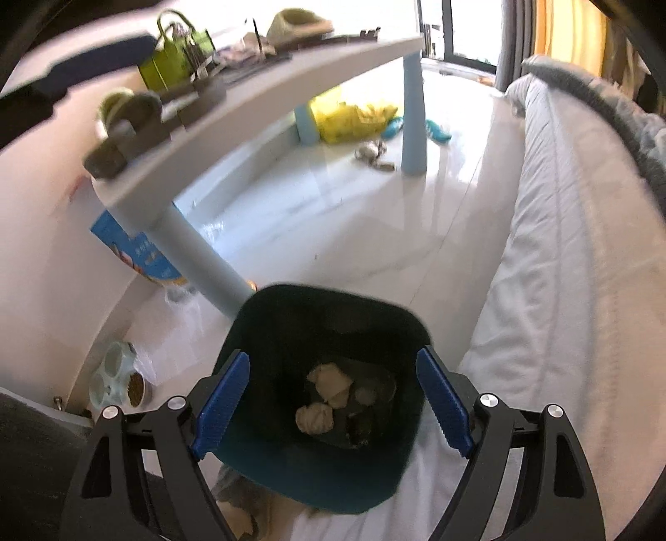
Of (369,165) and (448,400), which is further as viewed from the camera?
(369,165)

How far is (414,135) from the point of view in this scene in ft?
2.121

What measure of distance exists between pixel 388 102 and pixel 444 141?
11.32 inches

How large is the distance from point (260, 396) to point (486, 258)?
0.596 metres

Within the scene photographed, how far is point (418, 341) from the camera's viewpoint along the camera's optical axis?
265 mm

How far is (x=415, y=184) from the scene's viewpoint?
732 millimetres

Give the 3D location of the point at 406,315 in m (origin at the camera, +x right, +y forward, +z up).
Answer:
(0.076, 0.256, -0.035)

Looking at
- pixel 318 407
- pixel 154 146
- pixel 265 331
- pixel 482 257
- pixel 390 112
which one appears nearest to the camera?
pixel 154 146

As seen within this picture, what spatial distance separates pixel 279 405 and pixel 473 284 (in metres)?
0.497

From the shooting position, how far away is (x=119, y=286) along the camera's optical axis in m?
0.626

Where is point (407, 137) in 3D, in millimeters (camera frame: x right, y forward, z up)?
(227, 669, 443)

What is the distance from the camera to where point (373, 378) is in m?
0.468

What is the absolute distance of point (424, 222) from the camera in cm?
65.6

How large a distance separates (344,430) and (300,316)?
0.847 feet

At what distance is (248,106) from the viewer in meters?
0.216

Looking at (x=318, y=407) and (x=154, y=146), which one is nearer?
(x=154, y=146)

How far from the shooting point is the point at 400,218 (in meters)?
0.676

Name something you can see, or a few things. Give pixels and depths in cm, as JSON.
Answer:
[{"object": "dark bin", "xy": [291, 316], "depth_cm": 35.2}, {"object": "crumpled trash", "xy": [316, 420], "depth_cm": 43.2}]
